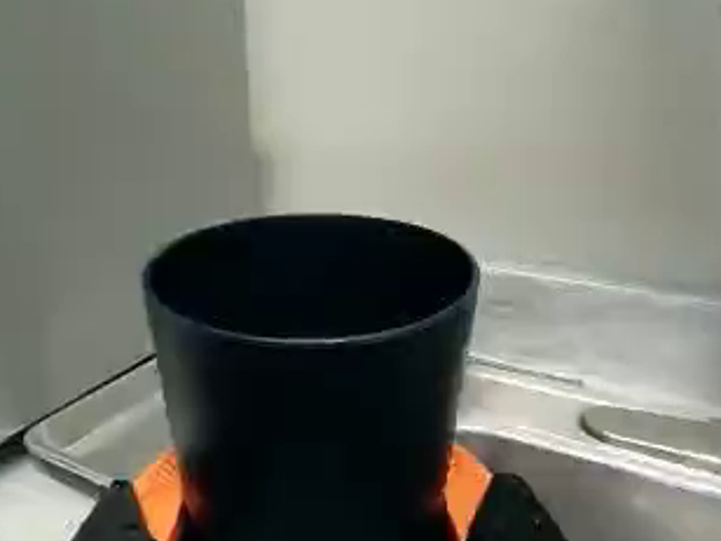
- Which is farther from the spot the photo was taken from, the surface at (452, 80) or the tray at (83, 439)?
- the surface at (452, 80)
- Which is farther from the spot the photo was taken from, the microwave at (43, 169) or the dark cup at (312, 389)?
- the microwave
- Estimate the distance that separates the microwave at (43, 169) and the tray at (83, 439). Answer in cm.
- 19.8 centimeters
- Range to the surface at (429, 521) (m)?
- 0.134 meters
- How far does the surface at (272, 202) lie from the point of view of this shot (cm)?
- 65.3 centimeters
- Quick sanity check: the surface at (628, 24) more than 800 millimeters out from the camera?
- nope
